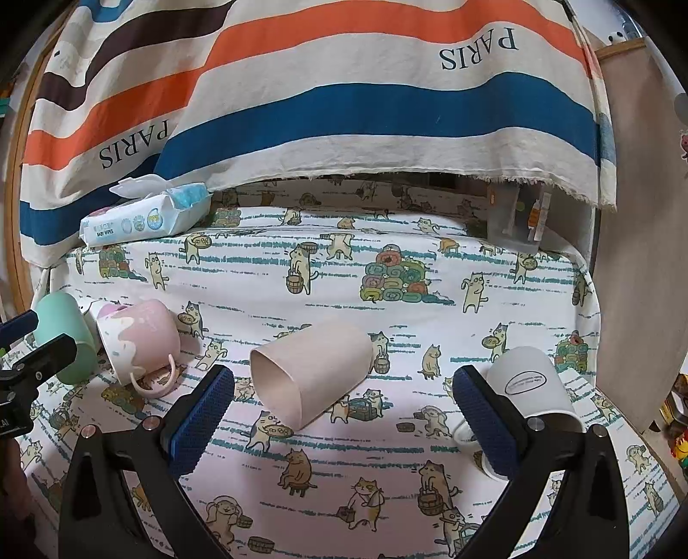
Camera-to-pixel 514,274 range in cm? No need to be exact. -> The depth is 27 cm.
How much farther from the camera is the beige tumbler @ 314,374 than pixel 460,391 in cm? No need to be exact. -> 10 cm.
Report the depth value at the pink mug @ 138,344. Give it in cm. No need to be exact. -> Close to 21 cm.
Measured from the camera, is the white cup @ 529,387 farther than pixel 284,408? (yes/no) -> No
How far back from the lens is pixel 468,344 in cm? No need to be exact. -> Estimated at 30 cm.
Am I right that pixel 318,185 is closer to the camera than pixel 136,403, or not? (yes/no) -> No
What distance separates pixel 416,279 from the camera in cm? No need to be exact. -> Maybe 28 cm.
